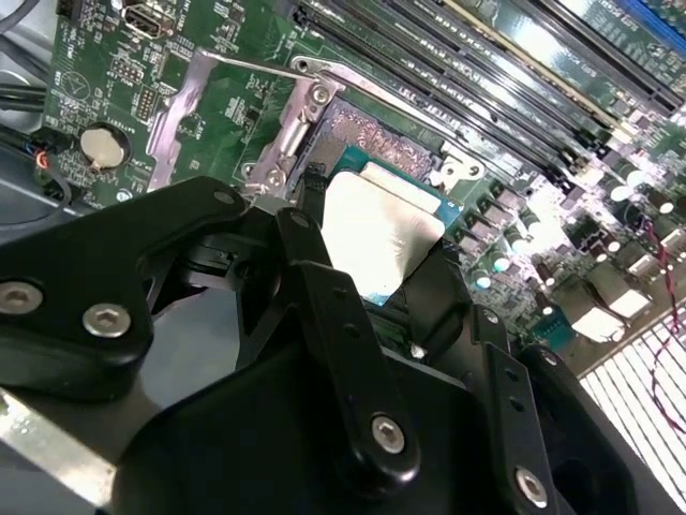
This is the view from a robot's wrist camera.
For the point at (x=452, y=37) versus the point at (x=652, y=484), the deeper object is the point at (x=452, y=37).
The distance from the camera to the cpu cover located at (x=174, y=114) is 13.8 cm.
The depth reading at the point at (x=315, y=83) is 18.1 cm.
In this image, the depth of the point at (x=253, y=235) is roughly 10.4 cm.
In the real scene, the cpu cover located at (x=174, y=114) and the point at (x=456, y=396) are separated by 12.0 cm, point to point.
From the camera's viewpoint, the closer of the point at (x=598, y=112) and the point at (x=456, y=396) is the point at (x=456, y=396).
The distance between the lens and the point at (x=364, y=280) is 16.0 cm.
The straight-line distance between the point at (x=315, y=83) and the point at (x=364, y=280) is 8.7 cm.
